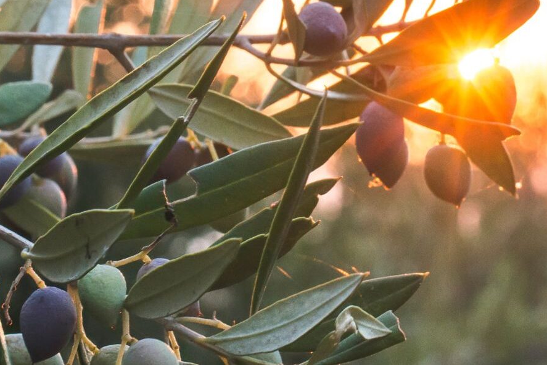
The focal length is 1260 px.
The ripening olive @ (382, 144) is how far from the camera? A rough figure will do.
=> 33 centimeters
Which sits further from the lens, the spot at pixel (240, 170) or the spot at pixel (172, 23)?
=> the spot at pixel (172, 23)
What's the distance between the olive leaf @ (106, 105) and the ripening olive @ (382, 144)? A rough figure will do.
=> 10 centimeters
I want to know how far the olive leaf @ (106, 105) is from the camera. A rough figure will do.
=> 25 centimeters
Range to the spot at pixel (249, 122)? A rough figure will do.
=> 32 centimeters
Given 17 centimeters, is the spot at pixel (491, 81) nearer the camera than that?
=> no
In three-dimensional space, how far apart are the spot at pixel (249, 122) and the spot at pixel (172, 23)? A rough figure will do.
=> 7 centimeters
